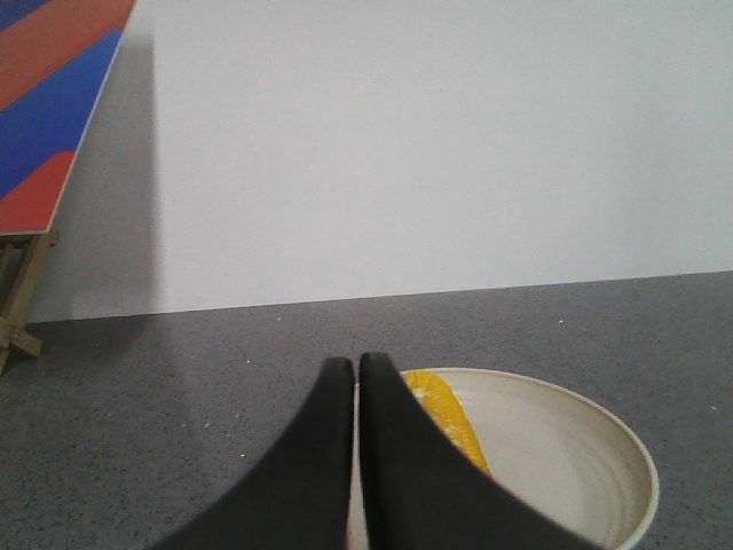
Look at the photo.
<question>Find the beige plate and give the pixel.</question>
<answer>x=572, y=446</answer>
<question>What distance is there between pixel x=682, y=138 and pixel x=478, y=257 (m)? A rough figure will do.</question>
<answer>0.26</answer>
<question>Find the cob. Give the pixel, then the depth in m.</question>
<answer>x=448, y=419, 0.32 m</answer>
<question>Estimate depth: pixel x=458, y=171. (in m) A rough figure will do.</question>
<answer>0.64</answer>
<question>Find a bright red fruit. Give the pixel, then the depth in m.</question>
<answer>Not in frame.</answer>
